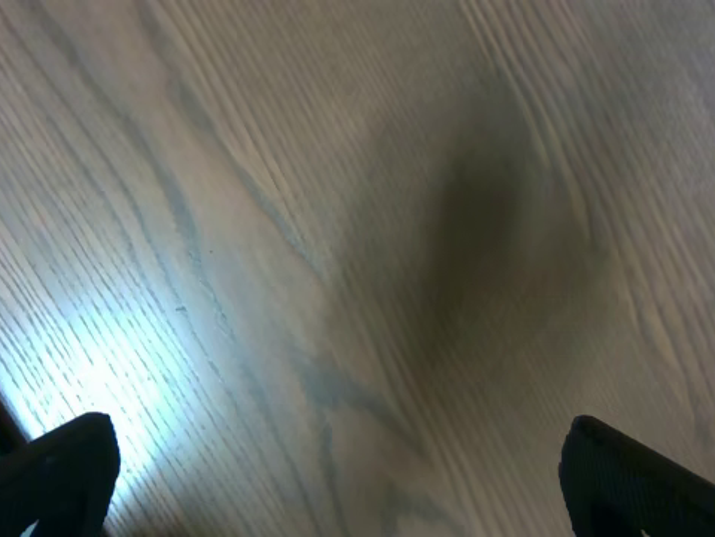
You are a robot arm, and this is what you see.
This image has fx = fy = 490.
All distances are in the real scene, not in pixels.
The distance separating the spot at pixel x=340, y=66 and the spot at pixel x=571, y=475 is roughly 29.3 centimeters.
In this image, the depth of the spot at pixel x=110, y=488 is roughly 9.4 centimeters.
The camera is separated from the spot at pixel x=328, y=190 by 31.8 centimeters.
